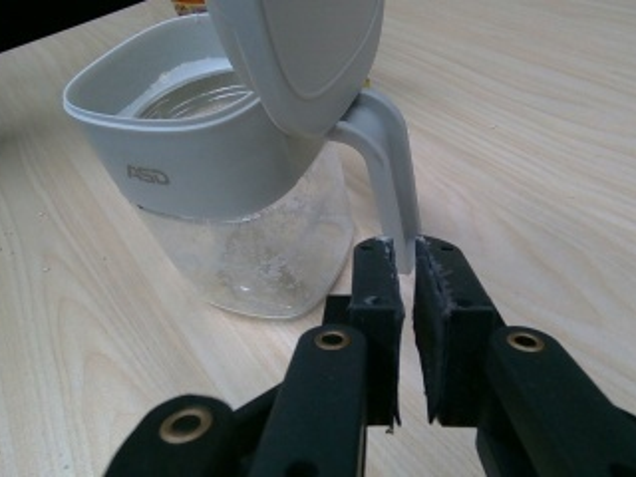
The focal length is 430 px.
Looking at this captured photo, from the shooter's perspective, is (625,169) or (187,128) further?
(625,169)

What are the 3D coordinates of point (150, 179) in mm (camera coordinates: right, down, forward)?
(-52, -18, 140)

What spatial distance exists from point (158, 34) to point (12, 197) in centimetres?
19.8

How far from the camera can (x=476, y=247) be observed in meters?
0.203

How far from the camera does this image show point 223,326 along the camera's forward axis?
201 millimetres

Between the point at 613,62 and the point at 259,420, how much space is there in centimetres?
34.9

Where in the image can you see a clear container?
(227,179)

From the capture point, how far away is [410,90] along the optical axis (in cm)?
30.6

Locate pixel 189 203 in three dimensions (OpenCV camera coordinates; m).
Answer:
(-0.041, -0.011, 0.143)

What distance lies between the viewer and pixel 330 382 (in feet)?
0.192

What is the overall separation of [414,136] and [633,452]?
0.245 metres

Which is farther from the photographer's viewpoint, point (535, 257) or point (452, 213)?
point (452, 213)

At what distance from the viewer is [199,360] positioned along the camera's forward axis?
192 mm

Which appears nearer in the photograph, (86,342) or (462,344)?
(462,344)

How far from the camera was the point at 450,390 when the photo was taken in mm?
73

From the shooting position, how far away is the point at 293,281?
7.12 inches

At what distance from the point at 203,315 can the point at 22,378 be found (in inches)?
3.23

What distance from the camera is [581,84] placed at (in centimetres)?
27.6
